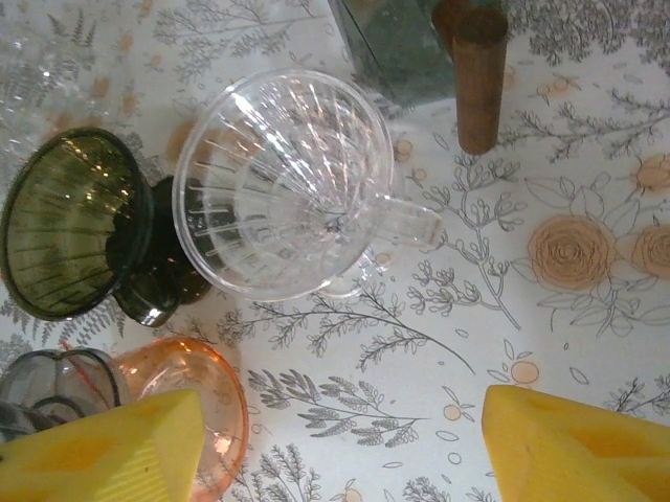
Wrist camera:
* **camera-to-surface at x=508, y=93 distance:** 231mm
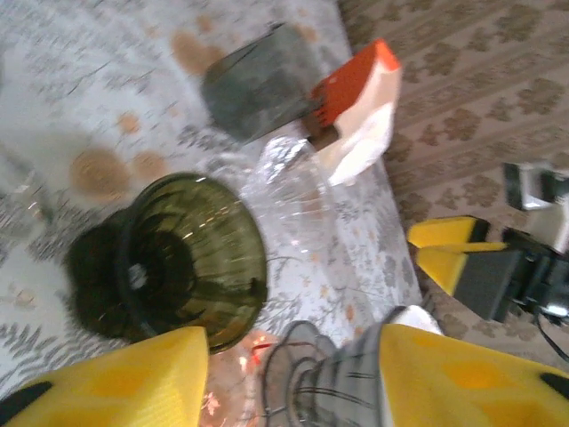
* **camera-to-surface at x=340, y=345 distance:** 440mm
